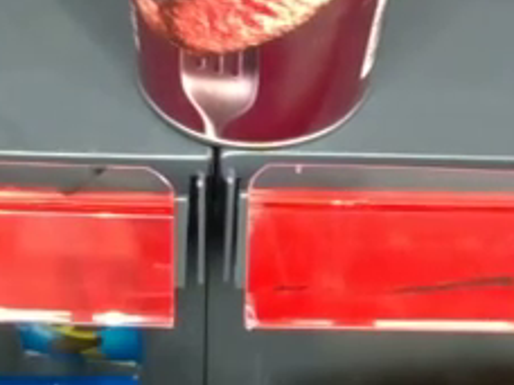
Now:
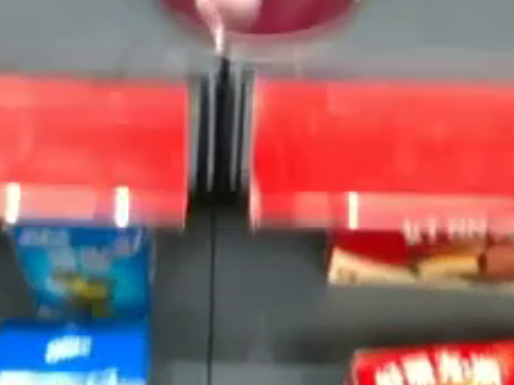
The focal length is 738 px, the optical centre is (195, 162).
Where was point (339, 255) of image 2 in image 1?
hidden
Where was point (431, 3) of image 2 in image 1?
[446, 81]
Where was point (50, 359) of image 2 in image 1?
out of view
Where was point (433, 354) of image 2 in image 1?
out of view
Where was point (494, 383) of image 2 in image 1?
out of view
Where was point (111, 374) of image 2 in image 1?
out of view
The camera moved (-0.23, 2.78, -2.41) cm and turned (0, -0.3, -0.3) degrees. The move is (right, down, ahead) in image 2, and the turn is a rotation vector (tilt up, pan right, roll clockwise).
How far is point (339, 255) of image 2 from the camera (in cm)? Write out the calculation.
In image 1: hidden, so can't triangulate
Depth by eye: about 60.1 cm
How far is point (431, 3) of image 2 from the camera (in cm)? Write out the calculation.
In image 1: (446, 81)
Lens distortion: small
With the camera's turn undone = (446, 81) rotated by (0, 0.3, 0.3) degrees = (451, 82)
Parallax in y = 82 - 3 = 79 px
Pixels from centre = 82 - 162 = -80 px
Depth = (focal length * move down - pixels from centre * move ahead) / parallax = (738 * 2.78 - (-80) * (-2.41)) / 79 = (2051.64 - 192.8) / 79 = 1858.84 / 79 = 23.5 cm
